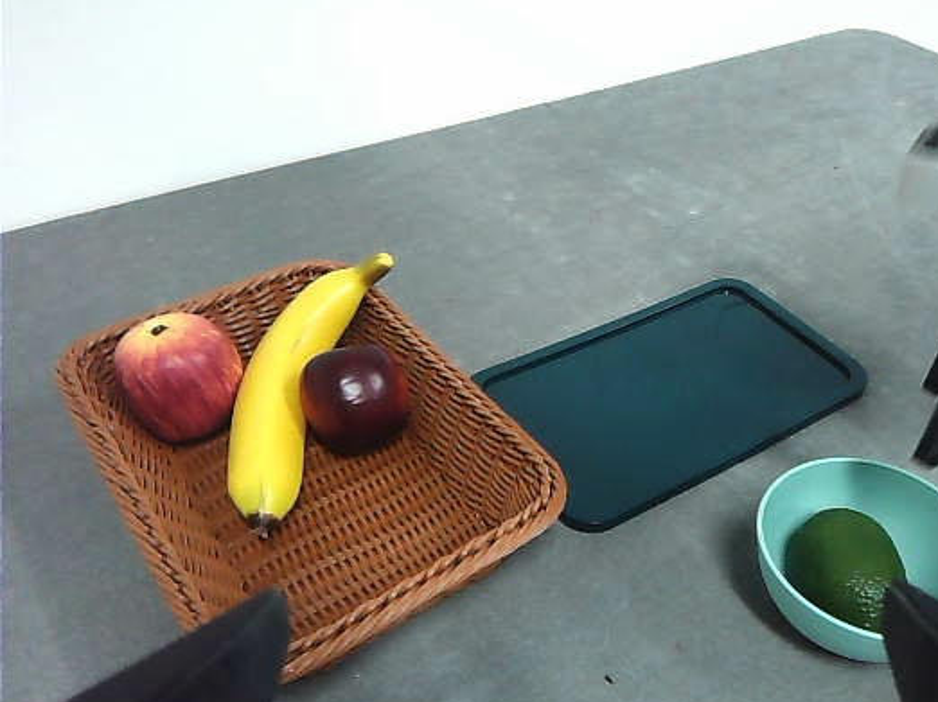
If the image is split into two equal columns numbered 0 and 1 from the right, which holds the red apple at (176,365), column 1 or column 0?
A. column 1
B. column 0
A. column 1
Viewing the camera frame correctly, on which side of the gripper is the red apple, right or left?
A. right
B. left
B. left
